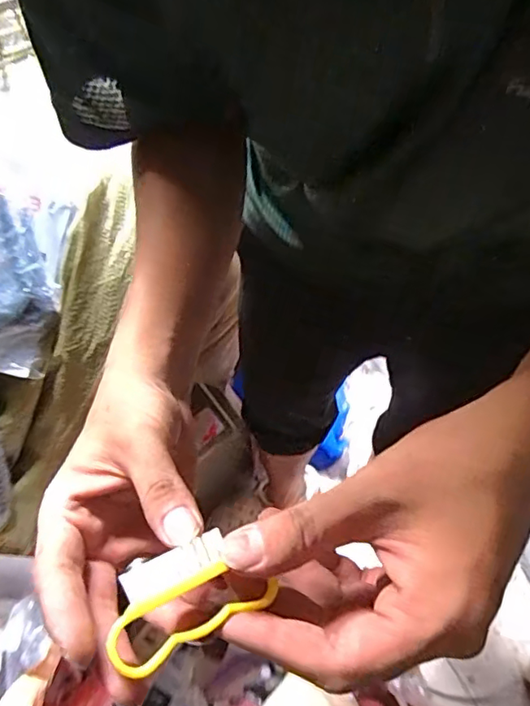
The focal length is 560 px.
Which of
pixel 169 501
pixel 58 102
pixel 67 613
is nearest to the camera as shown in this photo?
pixel 67 613

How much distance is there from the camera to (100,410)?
11.11 inches

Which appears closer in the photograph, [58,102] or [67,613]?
[67,613]

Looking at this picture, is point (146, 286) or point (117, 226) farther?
point (117, 226)

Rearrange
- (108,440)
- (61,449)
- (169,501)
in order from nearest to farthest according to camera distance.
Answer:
1. (169,501)
2. (108,440)
3. (61,449)

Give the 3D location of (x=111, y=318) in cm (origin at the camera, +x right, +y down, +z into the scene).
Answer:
(-16.8, -3.7, 60.9)

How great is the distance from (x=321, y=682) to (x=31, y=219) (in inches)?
20.51

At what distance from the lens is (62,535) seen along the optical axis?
0.784 feet

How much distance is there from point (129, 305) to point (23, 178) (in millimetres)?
313

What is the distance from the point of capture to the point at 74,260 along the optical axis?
1.897ft

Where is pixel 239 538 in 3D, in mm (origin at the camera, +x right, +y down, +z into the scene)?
(-10, 72, 214)

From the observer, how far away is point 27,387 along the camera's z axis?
1.890ft

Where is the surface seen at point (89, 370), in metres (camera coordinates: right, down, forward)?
(-0.193, 0.019, 0.606)

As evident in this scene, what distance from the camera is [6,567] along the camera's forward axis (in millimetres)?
704

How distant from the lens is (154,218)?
0.38 m

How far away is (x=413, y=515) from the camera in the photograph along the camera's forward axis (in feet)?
0.69

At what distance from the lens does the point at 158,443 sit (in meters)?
0.25

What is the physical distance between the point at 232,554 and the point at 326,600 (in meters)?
0.05

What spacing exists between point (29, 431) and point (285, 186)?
375 mm

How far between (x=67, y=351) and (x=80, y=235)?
0.395 ft

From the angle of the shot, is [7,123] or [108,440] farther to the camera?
[7,123]

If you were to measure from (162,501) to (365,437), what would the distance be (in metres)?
1.20

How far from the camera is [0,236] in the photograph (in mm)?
546
